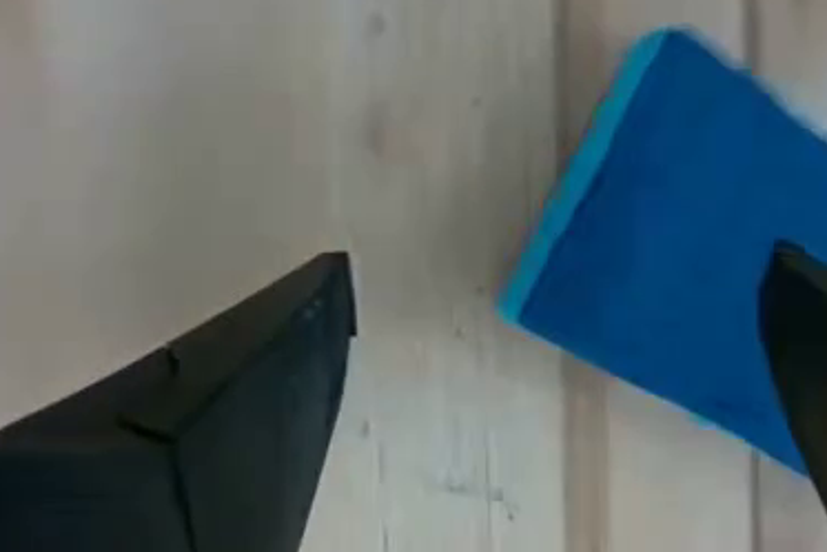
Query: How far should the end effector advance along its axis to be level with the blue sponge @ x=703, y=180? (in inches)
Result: 1.1
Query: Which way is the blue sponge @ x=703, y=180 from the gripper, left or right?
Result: right
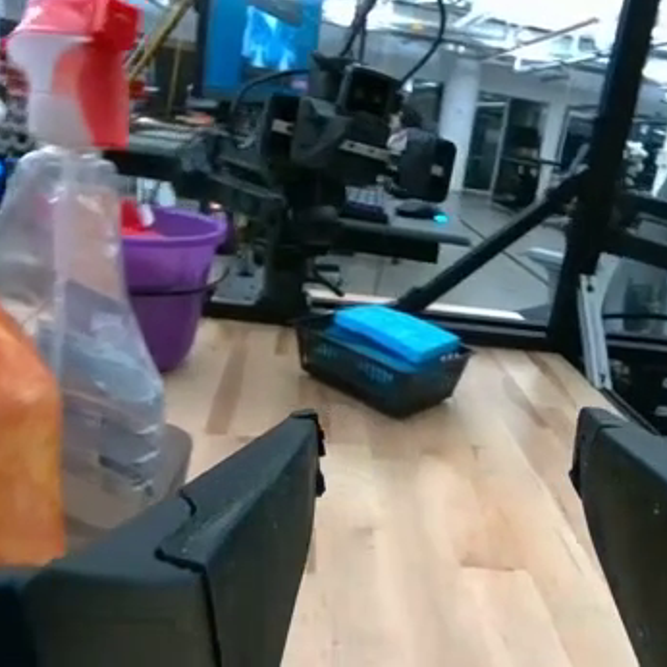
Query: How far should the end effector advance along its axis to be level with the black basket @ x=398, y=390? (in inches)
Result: 15.7
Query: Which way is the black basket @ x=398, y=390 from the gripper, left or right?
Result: left
